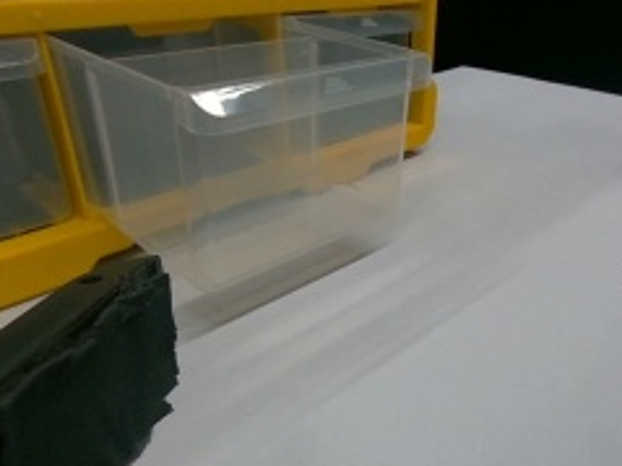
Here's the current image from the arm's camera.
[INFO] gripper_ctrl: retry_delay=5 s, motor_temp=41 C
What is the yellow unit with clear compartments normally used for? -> It is normally used for storing and sorting small items.
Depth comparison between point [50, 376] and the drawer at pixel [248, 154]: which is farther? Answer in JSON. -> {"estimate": "drawer at pixel [248, 154]"}
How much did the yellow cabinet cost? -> The photo doesn't show the price, so I can't tell.
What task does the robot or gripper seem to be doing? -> Opening or closing a drawer
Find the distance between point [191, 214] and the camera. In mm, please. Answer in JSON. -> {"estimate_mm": 210}
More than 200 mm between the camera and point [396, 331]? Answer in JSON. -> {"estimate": true}
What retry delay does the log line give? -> 5 s
